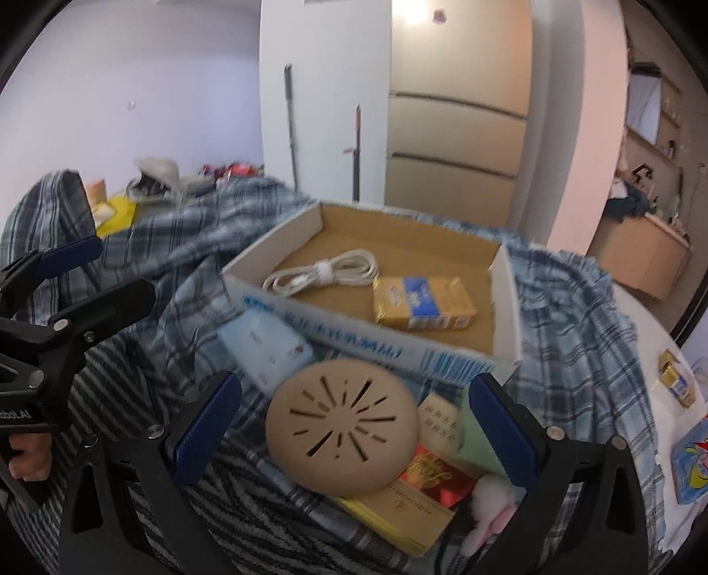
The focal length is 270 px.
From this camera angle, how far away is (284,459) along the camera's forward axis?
11.2cm

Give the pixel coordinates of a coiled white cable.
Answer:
(322,272)

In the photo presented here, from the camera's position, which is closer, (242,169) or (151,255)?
(151,255)

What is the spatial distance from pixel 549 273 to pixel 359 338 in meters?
0.257

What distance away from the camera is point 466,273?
297mm

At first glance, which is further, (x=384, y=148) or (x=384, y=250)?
(x=384, y=148)

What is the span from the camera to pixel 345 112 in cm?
130.1

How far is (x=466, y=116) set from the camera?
757 mm

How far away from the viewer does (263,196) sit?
16.91 inches

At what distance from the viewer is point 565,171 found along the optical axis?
81.1 cm

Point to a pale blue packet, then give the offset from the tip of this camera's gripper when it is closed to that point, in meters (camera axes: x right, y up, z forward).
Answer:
(265,349), offset (-0.059, 0.001, 0.043)

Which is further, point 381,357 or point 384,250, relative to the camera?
point 384,250

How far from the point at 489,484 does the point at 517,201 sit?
1.641 meters

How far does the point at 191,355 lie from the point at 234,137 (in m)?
3.379

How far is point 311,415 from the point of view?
0.430ft

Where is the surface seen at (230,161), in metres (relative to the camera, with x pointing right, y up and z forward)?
(-1.473, 1.609, 2.751)

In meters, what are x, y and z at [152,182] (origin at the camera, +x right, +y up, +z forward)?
(-0.389, 0.221, 0.389)

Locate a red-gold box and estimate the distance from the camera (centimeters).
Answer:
(411, 495), 10.8 centimeters

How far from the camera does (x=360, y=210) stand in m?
0.328

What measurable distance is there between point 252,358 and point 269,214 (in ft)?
0.945

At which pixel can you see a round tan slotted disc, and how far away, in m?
(343, 427), 0.126 m

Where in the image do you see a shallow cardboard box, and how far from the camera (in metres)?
(354, 340), 0.197 metres

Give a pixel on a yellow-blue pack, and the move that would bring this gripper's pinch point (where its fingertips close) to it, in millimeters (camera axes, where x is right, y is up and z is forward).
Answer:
(422,303), offset (57, 30, 95)
